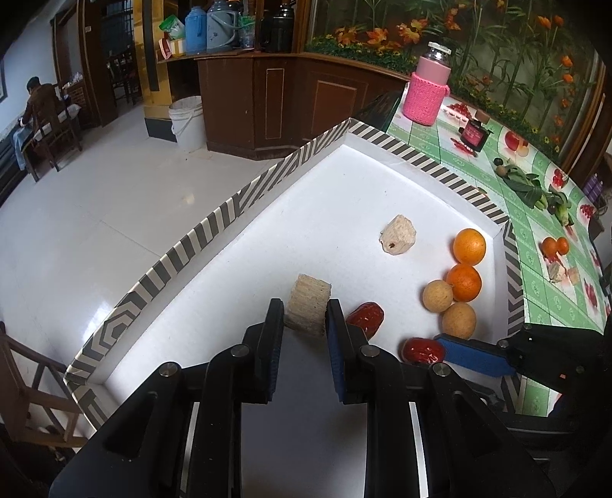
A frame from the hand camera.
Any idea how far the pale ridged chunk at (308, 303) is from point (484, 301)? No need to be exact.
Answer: 17 cm
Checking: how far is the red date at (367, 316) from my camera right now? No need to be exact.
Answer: 13 cm
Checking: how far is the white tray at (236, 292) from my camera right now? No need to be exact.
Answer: 14 cm
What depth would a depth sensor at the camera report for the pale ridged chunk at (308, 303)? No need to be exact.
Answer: 11 cm
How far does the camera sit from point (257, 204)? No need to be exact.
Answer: 16 cm
